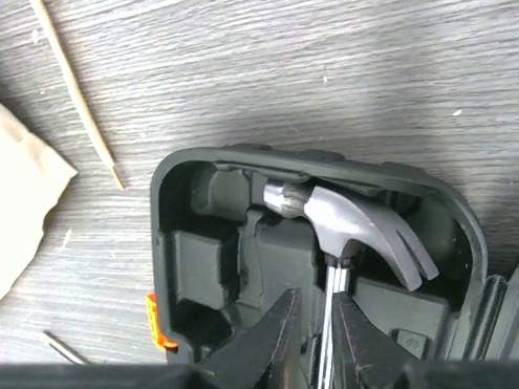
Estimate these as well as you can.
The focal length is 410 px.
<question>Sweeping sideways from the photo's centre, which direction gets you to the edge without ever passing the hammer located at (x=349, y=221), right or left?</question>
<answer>left</answer>
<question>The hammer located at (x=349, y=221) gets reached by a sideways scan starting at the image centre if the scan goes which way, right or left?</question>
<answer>right</answer>
